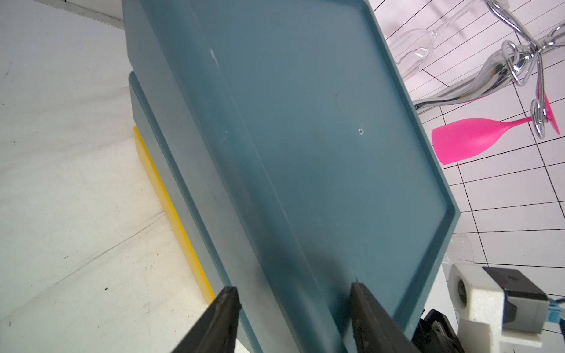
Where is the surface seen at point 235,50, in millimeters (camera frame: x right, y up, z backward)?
(-21, 53, -92)

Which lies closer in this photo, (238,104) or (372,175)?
(238,104)

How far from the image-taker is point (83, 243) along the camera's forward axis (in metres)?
0.21

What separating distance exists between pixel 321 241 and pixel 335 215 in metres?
0.02

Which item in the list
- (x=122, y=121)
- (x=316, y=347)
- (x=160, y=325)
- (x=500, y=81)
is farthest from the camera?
(x=500, y=81)

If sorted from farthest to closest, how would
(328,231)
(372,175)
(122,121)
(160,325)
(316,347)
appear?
(122,121) → (160,325) → (372,175) → (328,231) → (316,347)

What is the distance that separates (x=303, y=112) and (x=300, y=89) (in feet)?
0.04

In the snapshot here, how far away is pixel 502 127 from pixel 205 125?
1.709 feet

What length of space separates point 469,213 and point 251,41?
77.4 centimetres

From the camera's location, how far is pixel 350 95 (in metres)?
0.13

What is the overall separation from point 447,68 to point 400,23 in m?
0.24

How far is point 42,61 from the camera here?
0.22 meters

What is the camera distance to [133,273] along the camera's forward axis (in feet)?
0.73

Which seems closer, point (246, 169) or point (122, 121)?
point (246, 169)

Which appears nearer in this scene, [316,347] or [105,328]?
[316,347]

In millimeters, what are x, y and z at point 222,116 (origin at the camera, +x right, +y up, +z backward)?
(-22, 21, -76)

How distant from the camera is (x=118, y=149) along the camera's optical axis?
240mm

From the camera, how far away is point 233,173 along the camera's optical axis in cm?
7.5

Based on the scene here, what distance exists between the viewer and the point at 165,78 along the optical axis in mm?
87

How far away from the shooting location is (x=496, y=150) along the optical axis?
0.55m

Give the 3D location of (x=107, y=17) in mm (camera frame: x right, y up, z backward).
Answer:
(-234, 199, -277)

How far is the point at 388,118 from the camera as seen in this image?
0.507ft

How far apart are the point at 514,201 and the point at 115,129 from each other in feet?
2.80
